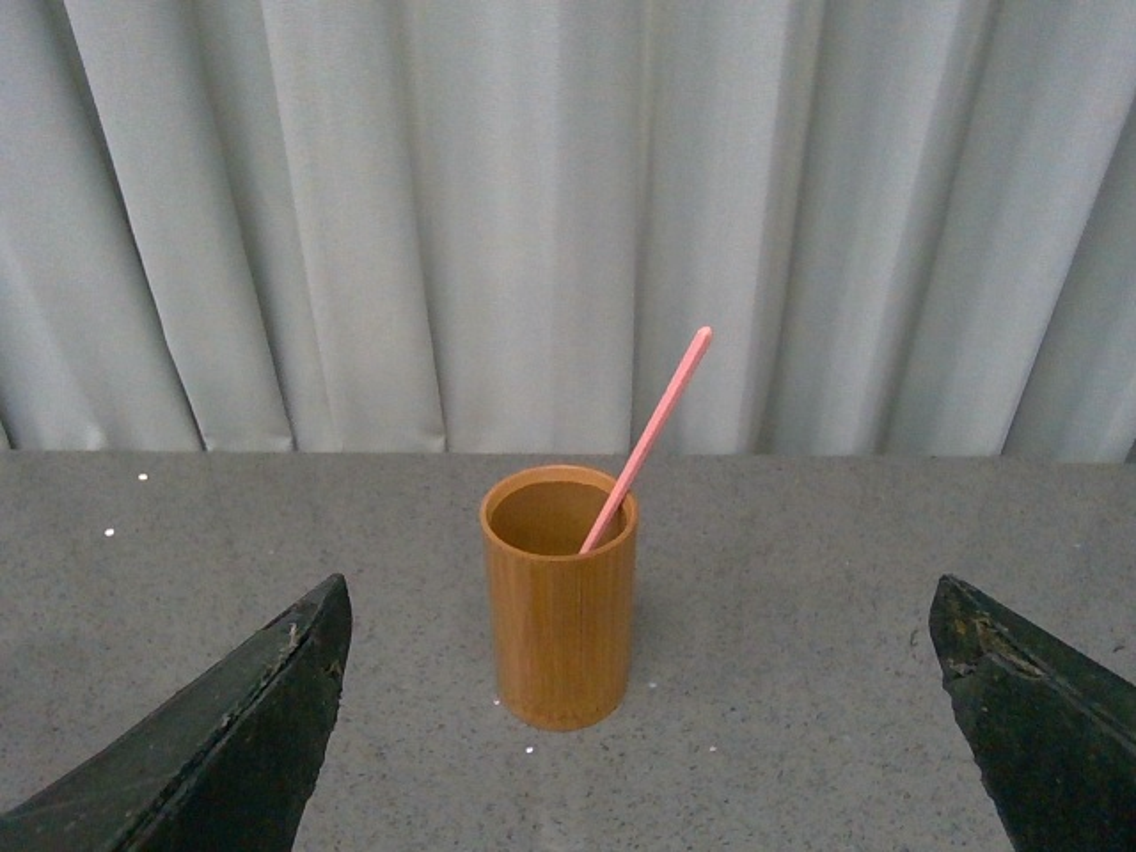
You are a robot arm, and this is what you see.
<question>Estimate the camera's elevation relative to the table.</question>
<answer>It's 35.3 centimeters up.</answer>
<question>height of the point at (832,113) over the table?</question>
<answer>Its height is 28.4 centimeters.</answer>
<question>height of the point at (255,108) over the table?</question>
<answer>Its height is 29.1 centimeters.</answer>
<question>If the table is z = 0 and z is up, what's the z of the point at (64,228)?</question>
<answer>It's 20.9 centimeters up.</answer>
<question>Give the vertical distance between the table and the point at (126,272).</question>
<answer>Its height is 17.2 centimeters.</answer>
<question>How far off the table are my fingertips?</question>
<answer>The drop is 28.2 centimeters.</answer>
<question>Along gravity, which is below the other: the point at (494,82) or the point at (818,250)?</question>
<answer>It's the point at (818,250).</answer>
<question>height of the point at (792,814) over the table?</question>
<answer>It's 0.0 centimeters up.</answer>
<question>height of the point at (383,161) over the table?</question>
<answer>It's 25.7 centimeters up.</answer>
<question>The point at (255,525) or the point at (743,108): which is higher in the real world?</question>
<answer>It's the point at (743,108).</answer>
